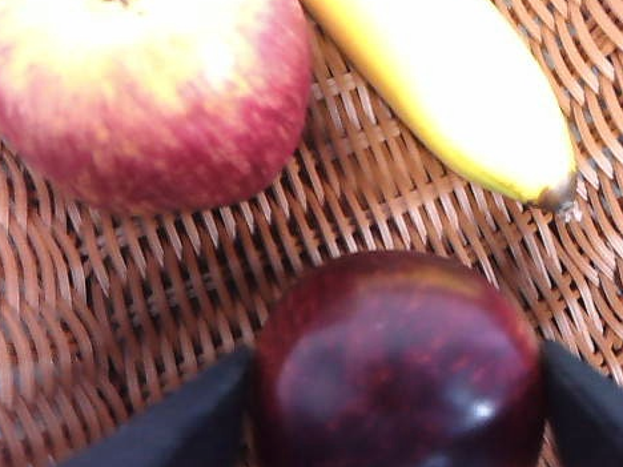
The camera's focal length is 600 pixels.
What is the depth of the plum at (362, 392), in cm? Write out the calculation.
True size ≈ 5.1 cm
Edges: (253, 392), (543, 392)
Size in the image = 543 - 253 = 290 px
Distance from the camera = focal length × true size / size in the image = 600 × 5.1 / 290 = 10.6 cm
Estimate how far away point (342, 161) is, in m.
0.181
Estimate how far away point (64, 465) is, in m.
0.080
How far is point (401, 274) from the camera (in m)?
0.110
